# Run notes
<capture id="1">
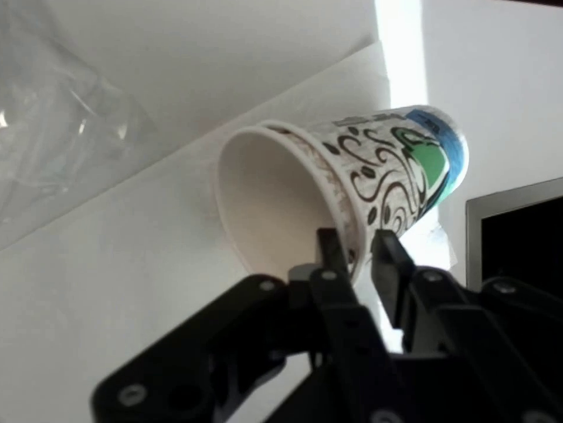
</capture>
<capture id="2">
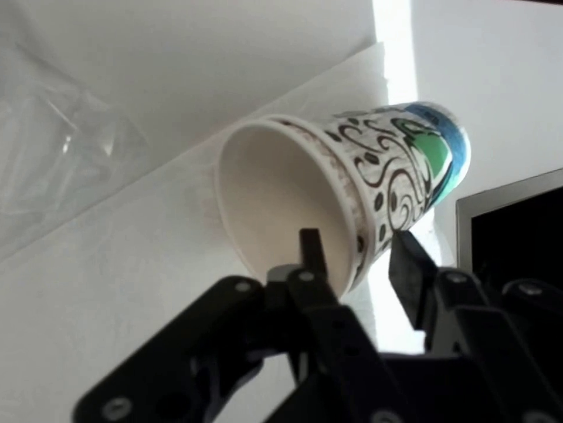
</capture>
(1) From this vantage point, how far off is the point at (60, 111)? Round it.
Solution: 18 cm
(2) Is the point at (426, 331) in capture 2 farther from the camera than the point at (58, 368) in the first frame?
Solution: No
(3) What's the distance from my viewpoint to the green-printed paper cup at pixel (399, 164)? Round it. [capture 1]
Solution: 19 cm
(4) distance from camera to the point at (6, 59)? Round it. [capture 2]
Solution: 17 cm
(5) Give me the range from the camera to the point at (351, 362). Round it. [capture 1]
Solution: 8 cm
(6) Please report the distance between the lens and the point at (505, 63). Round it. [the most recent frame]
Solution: 36 cm
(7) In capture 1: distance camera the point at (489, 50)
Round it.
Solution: 34 cm
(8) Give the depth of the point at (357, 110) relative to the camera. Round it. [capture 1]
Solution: 28 cm
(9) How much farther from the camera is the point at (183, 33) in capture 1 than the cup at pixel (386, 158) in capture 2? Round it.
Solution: 4 cm
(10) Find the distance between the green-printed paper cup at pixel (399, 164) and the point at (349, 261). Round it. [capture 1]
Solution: 5 cm
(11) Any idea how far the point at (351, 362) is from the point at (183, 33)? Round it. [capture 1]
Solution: 19 cm
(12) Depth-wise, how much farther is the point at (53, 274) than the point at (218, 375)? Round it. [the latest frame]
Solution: 8 cm
